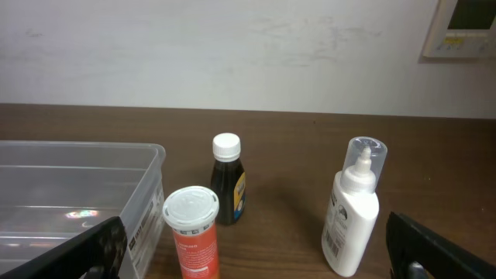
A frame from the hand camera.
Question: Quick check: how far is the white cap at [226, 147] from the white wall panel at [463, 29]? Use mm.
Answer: 550 mm

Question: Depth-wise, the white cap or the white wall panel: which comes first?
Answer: the white cap

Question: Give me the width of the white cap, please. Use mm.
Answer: 29 mm

